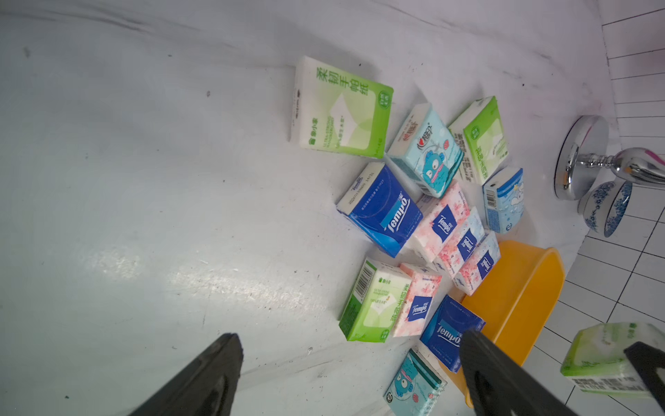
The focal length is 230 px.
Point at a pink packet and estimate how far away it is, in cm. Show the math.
Pixel: (446, 211)
Endpoints: (417, 202), (454, 230)
Size in the image = √((454 - 417)² + (230 - 202)²) = 46 px
True size ≈ 4.8 cm
Depth = focal length · true size / size in the image = 230 · 4.8 / 46 = 24.0 cm
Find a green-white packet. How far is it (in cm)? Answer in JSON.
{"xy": [596, 366], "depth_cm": 20.3}
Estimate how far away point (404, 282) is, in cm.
24.0
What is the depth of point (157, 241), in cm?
15.1
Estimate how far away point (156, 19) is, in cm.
12.5
